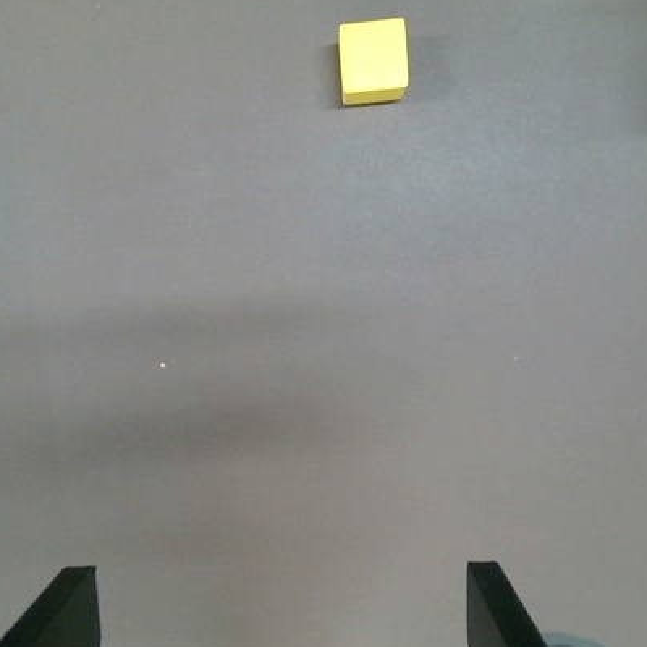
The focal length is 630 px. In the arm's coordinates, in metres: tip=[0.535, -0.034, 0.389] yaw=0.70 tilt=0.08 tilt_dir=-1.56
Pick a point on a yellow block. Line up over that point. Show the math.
Yellow block: at (372, 46)
Going straight down, the gripper lands at: (328, 337)
Offset right in the picture ≈ 0.037 m
Offset up in the picture ≈ 0.227 m
Picture right, in the arm's axes = (cos(yaw), sin(yaw)) = (cos(0.70), sin(0.70)) = (0.765, 0.644)
Picture up, in the arm's axes = (-sin(yaw), cos(yaw)) = (-0.644, 0.765)
Move = offset right × picture right + offset up × picture up = 0.037 × (0.765, 0.644) + 0.227 × (-0.644, 0.765) = (-0.118, 0.197) m
Goal = tip + move = (0.535, -0.034) + (-0.118, 0.197) = (0.417, 0.163) m
Distance to move = √((-0.118)² + 0.197²) = 0.230 m
Lined up to begin with (within 0.02 m)? 0.230 ≥ 0.02, so no
